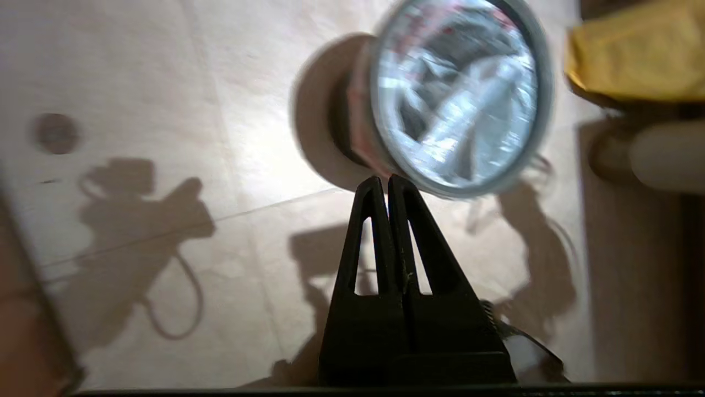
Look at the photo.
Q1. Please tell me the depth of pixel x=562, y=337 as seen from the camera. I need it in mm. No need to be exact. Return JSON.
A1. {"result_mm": 897}

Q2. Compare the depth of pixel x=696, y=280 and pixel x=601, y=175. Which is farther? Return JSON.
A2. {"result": "pixel x=696, y=280"}

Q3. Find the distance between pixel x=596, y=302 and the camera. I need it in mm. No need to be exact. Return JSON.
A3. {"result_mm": 925}

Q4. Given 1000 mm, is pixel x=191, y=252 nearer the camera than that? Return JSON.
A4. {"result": true}

